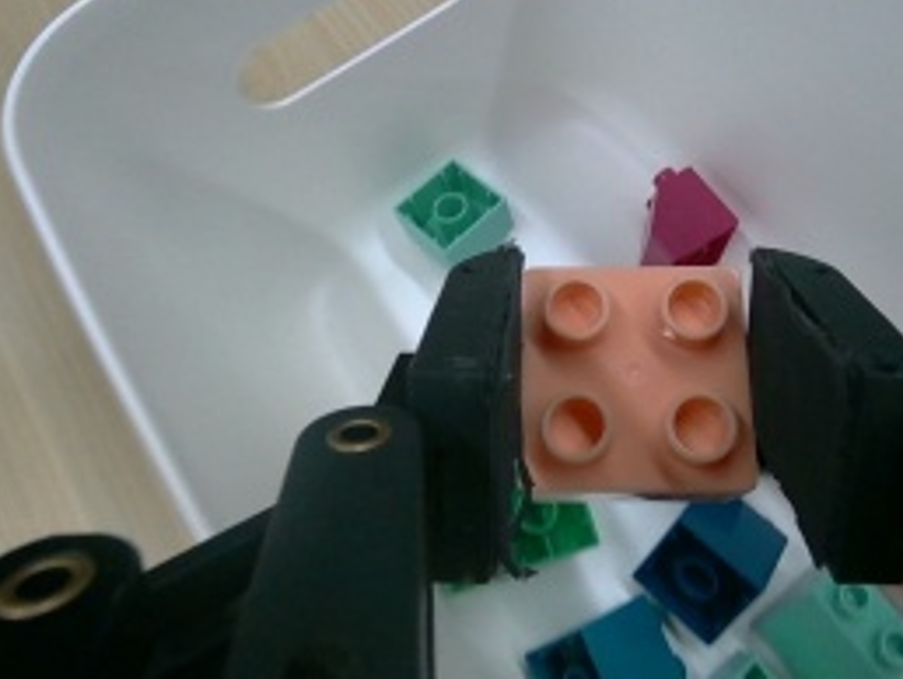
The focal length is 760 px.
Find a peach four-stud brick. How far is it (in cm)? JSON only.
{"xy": [635, 400], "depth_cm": 9.8}
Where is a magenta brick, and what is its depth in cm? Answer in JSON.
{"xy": [687, 218], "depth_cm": 27.2}
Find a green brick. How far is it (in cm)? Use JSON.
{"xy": [453, 211], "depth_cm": 29.5}
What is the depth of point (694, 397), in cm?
9.7
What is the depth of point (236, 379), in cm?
20.2
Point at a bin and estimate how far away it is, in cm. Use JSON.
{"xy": [159, 169], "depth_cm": 21.0}
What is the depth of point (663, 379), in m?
0.099
